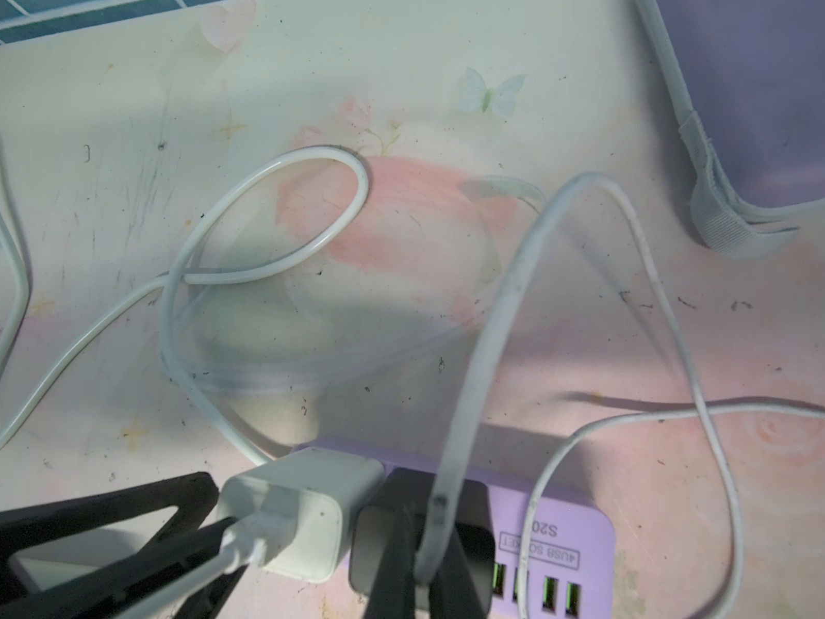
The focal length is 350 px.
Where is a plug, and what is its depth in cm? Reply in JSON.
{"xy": [311, 488], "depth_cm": 11.8}
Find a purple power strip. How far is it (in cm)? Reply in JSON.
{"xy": [572, 547], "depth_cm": 15.3}
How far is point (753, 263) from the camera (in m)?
0.186
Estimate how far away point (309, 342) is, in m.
0.226
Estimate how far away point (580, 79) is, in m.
0.224
